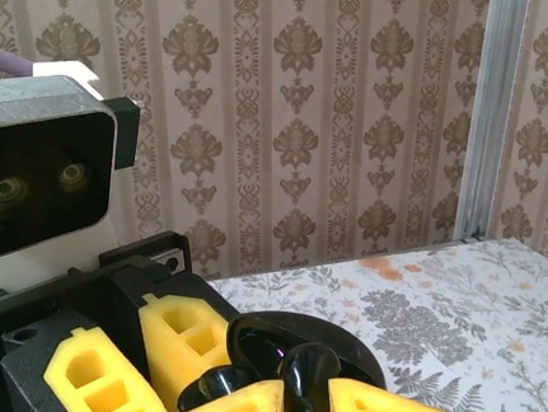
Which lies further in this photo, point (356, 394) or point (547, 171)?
point (547, 171)

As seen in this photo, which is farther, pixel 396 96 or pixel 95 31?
pixel 396 96

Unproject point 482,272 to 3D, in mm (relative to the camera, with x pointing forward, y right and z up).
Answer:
(678, 292, -94)

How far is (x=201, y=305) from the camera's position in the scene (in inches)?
6.25

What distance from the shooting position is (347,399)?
0.080 meters

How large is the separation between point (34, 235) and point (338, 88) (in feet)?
2.000

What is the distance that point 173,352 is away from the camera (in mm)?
144

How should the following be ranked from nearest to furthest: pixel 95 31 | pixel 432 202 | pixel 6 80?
pixel 6 80
pixel 95 31
pixel 432 202

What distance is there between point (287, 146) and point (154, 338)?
1.914ft

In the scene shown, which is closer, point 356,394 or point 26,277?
point 356,394

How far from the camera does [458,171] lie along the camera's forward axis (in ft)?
2.690

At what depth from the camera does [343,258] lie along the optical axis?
814mm

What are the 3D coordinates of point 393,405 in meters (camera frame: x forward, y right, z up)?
(0.077, 0.019, -0.032)

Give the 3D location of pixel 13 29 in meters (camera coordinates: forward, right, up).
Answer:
(0.570, -0.291, 0.197)

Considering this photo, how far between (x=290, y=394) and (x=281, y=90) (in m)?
0.625

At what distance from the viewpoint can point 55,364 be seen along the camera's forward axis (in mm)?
131

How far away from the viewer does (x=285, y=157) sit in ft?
2.365

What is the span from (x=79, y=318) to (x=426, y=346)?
459 mm

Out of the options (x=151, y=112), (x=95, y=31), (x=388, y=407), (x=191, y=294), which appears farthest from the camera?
(x=151, y=112)

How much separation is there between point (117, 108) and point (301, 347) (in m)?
0.100

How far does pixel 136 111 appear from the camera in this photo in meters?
0.161

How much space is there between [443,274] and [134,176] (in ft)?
1.443

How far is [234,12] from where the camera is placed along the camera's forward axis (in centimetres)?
63.0
